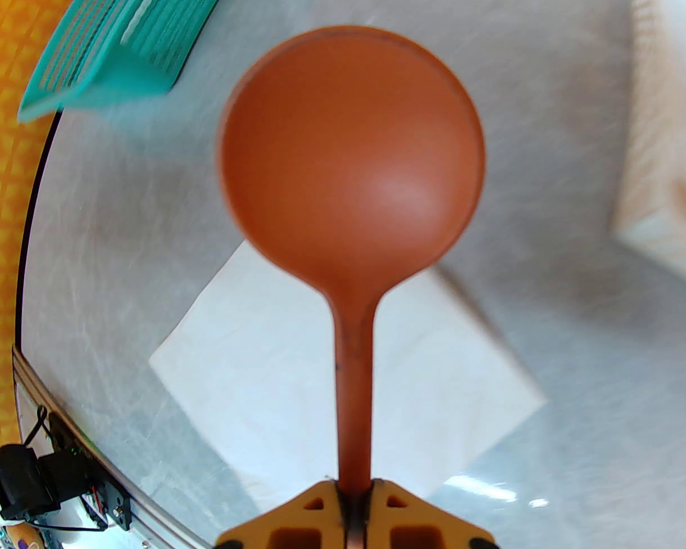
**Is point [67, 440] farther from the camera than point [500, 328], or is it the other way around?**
point [67, 440]

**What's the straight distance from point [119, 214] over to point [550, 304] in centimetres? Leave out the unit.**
35.4

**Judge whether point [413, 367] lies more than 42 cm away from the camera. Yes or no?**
No

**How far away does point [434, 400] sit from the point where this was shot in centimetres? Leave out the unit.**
19.4

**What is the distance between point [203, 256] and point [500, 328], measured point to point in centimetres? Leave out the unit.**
20.3

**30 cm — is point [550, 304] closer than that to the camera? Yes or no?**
Yes

